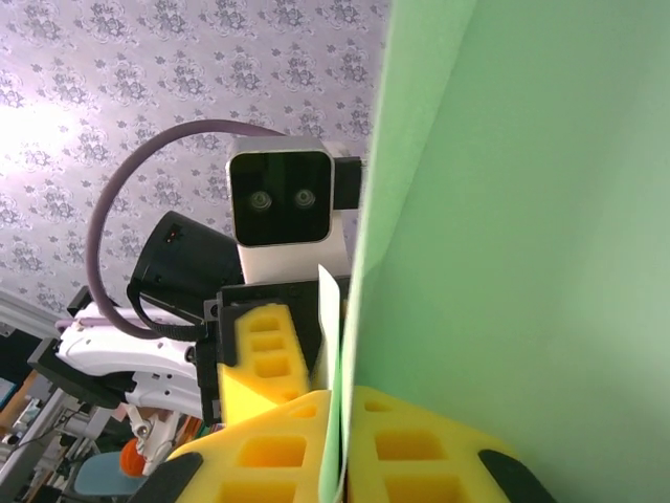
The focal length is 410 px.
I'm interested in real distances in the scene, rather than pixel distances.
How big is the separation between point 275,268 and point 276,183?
0.135 ft

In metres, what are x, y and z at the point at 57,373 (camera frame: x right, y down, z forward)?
(-0.268, 0.116, 0.388)

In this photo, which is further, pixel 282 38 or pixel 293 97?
pixel 293 97

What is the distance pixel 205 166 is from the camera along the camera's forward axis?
580 millimetres

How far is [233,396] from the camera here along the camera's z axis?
0.12 m

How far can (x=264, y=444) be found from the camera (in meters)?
0.07

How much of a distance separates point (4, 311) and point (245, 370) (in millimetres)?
634

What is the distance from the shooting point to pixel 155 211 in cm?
59.3

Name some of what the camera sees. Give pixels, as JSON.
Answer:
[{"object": "paper", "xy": [523, 210]}]

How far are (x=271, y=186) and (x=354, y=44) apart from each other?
0.47m

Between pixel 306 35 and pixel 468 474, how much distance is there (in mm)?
590

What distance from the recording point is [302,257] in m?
0.19

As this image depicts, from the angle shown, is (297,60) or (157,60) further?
(297,60)

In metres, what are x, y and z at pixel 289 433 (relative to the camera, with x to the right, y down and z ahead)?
(-0.008, 0.031, 0.070)

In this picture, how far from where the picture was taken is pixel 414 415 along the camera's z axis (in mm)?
74

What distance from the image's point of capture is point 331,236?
19.1 cm

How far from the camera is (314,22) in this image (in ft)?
1.78

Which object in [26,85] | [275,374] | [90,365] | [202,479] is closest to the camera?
[202,479]
